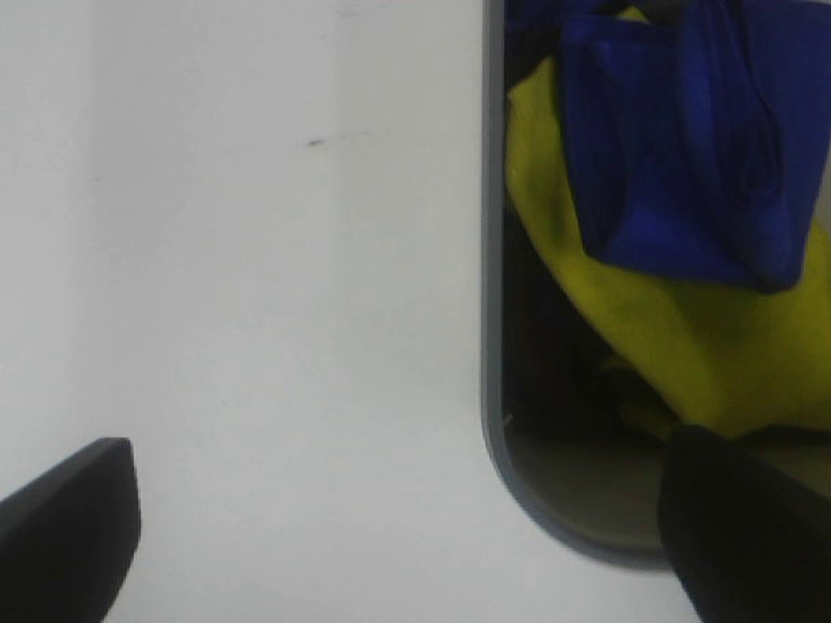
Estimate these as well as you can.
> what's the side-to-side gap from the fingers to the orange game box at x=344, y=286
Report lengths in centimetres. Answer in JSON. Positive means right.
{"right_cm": null}
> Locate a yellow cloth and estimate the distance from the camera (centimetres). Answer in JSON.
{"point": [640, 314], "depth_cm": 34.5}
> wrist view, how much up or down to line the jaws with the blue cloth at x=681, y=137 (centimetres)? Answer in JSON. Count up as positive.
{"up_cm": 2.9}
